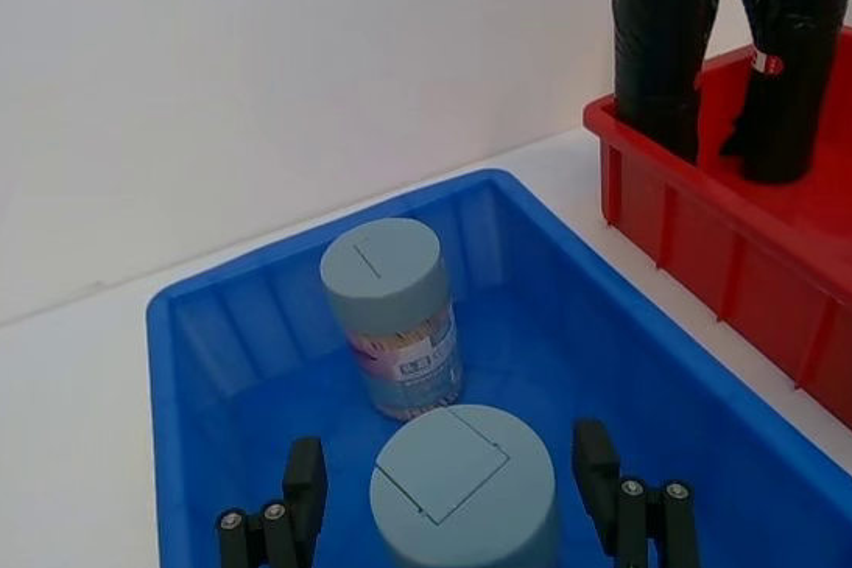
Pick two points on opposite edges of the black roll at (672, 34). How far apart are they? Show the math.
Physical size ≈ 4.2 cm
Edges: (616, 30), (707, 38)
Size in the image = √((707 - 616)² + (38 - 30)²) = 91 px
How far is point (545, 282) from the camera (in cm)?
28.0
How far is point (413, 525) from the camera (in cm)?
15.2
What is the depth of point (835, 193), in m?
0.348
